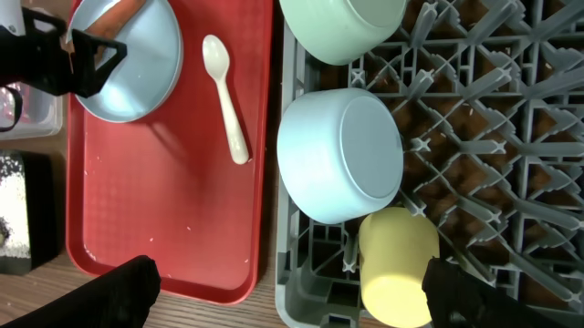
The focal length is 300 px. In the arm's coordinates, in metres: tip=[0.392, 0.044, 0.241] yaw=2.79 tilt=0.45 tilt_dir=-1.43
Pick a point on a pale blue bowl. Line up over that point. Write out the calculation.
Pale blue bowl: pixel (342, 155)
Where the gripper would land: (328, 205)
Gap right in the picture ≈ 0.010 m
Gap up in the picture ≈ 0.037 m
Picture right, in the arm's axes = (cos(yaw), sin(yaw)) = (cos(2.79), sin(2.79)) = (-0.939, 0.344)
Picture up, in the arm's axes = (-sin(yaw), cos(yaw)) = (-0.344, -0.939)
Move = gap right · picture right + gap up · picture up = 0.010 · (-0.939, 0.344) + 0.037 · (-0.344, -0.939) = (-0.022, -0.031) m
Target = tip + move = (0.392, 0.044) + (-0.022, -0.031) = (0.370, 0.013) m
Length of the move = √((-0.022)² + (-0.031)²) = 0.038 m
Lined up to begin with (within 0.02 m)? 0.038 ≥ 0.02, so no
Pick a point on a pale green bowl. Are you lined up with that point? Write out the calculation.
Pale green bowl: pixel (342, 28)
Where the gripper would land: (328, 205)
Gap right in the picture ≈ 0.008 m
Gap up in the picture ≈ 0.132 m
Picture right, in the arm's axes = (cos(yaw), sin(yaw)) = (cos(2.79), sin(2.79)) = (-0.939, 0.344)
Picture up, in the arm's axes = (-sin(yaw), cos(yaw)) = (-0.344, -0.939)
Move = gap right · picture right + gap up · picture up = 0.008 · (-0.939, 0.344) + 0.132 · (-0.344, -0.939) = (-0.053, -0.121) m
Target = tip + move = (0.392, 0.044) + (-0.053, -0.121) = (0.339, -0.077) m
Length of the move = √((-0.053)² + (-0.121)²) = 0.132 m
Lined up (within 0.02 m)? 0.132 ≥ 0.02, so no
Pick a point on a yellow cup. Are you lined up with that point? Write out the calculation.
Yellow cup: pixel (397, 265)
Where the gripper would land: (328, 205)
Gap right in the picture ≈ 0.050 m
Gap up in the picture ≈ -0.048 m
Picture right, in the arm's axes = (cos(yaw), sin(yaw)) = (cos(2.79), sin(2.79)) = (-0.939, 0.344)
Picture up, in the arm's axes = (-sin(yaw), cos(yaw)) = (-0.344, -0.939)
Move = gap right · picture right + gap up · picture up = 0.050 · (-0.939, 0.344) + (-0.048) · (-0.344, -0.939) = (-0.030, 0.062) m
Target = tip + move = (0.392, 0.044) + (-0.030, 0.062) = (0.362, 0.106) m
Length of the move = √((-0.030)² + 0.062²) = 0.069 m
Lined up (within 0.02 m)? 0.069 ≥ 0.02, so no
